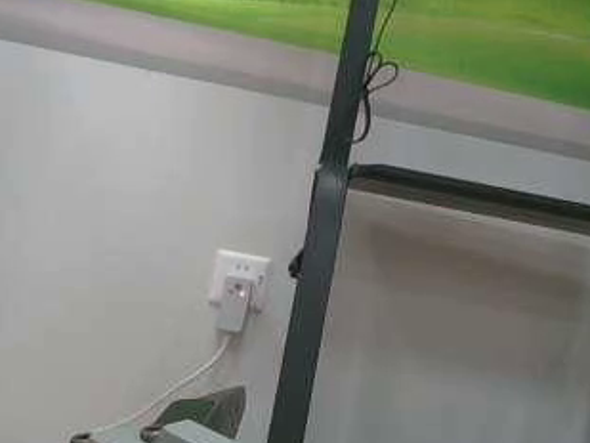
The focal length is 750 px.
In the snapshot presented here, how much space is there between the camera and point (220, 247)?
120.1 centimetres

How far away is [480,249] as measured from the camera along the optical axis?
1213mm

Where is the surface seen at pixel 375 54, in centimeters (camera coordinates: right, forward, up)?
(12.6, 115.6, 25.9)

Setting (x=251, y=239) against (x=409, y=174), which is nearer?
(x=409, y=174)

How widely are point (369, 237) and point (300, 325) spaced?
320 mm

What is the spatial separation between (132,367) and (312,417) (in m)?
0.292

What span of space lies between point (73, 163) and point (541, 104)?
756 millimetres

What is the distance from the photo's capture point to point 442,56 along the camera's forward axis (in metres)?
1.209

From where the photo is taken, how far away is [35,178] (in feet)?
3.906

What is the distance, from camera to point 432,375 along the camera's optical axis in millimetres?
1216

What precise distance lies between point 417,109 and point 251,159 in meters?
0.280

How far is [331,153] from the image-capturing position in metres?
1.070

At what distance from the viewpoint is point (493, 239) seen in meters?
1.213

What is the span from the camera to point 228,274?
47.04 inches

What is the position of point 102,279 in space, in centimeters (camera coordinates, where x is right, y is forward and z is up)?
(-29.4, 119.6, -9.1)

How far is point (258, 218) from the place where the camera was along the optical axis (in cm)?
120.2

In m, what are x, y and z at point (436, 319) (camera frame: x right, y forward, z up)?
(0.234, 1.214, -0.163)

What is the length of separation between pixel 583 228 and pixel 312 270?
404 millimetres

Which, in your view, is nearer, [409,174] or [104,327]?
[409,174]

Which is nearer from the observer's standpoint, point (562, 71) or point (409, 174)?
point (409, 174)

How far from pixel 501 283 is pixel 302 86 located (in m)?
0.459
